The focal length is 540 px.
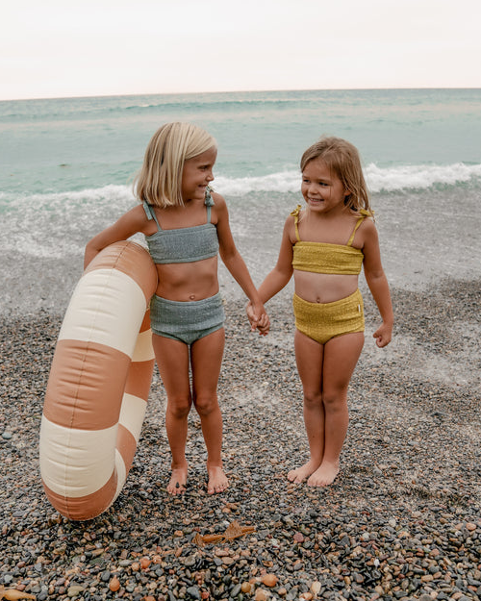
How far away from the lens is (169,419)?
3.22 m

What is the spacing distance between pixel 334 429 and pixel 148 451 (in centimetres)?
134

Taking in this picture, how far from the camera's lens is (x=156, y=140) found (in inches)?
110

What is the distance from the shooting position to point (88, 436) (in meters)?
2.58

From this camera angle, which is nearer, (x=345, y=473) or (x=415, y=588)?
(x=415, y=588)

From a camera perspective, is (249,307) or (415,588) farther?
(249,307)

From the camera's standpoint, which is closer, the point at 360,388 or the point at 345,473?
the point at 345,473

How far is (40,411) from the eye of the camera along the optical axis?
4299 mm

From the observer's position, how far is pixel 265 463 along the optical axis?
3659 mm

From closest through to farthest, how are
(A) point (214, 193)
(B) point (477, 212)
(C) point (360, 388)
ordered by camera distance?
(A) point (214, 193) → (C) point (360, 388) → (B) point (477, 212)

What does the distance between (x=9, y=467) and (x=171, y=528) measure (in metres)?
1.31

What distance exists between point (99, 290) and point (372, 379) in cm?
303

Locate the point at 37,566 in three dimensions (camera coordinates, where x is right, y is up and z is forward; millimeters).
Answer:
(-1003, -1319, 2661)

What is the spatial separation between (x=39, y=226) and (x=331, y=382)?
8705 millimetres

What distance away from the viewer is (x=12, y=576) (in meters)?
2.59

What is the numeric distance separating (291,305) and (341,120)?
25.9 meters

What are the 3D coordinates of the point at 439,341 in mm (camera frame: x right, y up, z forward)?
(2090, -435, 5669)

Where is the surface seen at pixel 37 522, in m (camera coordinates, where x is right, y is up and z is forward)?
(-1.13, -1.23, 2.98)

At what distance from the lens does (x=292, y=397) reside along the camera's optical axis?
458 centimetres

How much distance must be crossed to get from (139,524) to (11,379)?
2372mm

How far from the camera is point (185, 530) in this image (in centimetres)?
294

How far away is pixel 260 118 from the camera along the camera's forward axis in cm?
3010

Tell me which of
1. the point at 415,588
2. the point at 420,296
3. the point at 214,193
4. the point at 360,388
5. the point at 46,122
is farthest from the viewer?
the point at 46,122
